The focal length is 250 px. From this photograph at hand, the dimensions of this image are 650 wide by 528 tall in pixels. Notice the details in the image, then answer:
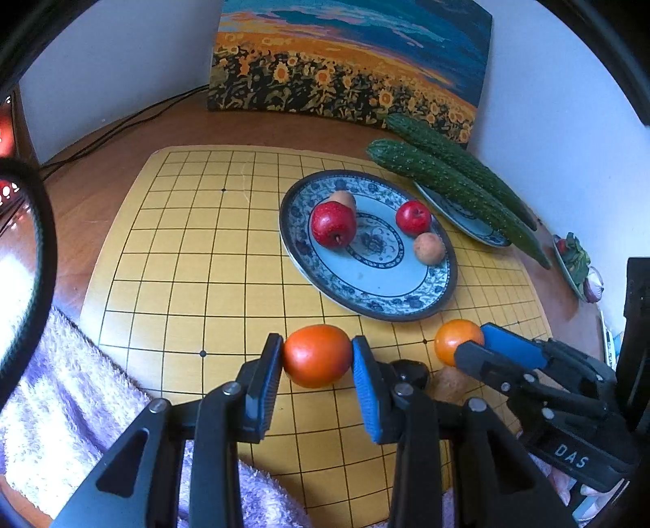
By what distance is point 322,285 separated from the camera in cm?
14.7

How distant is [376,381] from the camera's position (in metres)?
0.083

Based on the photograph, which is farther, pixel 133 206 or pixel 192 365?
pixel 133 206

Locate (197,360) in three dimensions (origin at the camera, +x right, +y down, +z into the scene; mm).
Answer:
(-64, 45, 119)

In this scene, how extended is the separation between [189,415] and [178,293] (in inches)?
3.44

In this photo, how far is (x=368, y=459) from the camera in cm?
10.9

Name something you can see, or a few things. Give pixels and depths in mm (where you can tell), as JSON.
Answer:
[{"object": "yellow grid board", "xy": [195, 260], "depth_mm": 151}, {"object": "purple towel", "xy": [61, 406]}, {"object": "orange-red fruit", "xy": [316, 355], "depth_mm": 103}]

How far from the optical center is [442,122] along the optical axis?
1.172 ft

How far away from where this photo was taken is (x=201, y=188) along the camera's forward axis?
0.186 metres

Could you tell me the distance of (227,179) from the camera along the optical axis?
0.651 feet

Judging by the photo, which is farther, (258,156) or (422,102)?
(422,102)

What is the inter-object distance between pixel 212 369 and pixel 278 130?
28.4 centimetres

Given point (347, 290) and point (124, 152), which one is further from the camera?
point (124, 152)

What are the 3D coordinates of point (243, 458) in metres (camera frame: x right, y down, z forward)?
(-0.036, 0.091, 0.097)

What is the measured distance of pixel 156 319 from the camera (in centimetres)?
12.4

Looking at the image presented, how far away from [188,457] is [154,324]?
7.8 centimetres

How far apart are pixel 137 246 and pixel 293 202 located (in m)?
0.122

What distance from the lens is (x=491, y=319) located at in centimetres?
18.6
